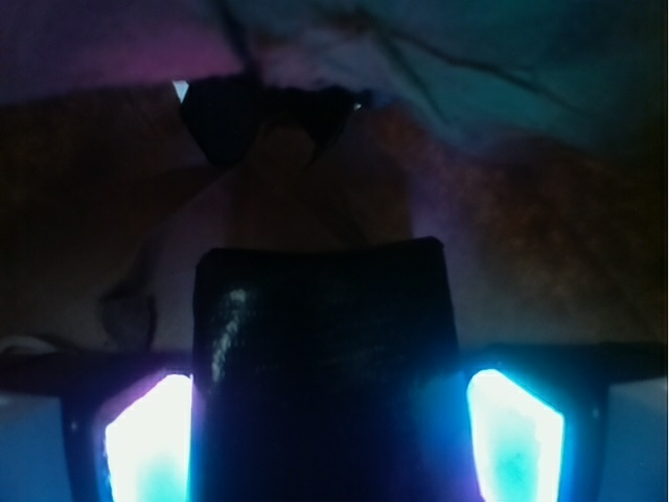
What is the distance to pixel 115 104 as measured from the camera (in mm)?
65

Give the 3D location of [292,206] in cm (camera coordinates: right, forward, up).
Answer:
(-0.6, 7.6, 1.1)

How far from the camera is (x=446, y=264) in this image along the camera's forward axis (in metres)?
0.076

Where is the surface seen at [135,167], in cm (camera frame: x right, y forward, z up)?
(-3.8, 7.1, 1.8)

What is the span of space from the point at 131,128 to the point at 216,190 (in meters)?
0.021

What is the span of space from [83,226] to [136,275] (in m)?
0.014

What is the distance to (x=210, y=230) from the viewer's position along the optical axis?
0.242 ft

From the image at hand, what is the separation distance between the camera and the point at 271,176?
7.5 cm

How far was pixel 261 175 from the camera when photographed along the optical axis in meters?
0.075

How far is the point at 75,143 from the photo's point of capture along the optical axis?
6.4 centimetres

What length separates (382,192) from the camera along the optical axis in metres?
0.073

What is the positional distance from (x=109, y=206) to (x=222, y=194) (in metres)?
0.023

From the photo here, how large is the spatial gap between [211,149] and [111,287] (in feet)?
0.115

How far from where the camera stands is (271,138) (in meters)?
0.073

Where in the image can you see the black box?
(324, 365)
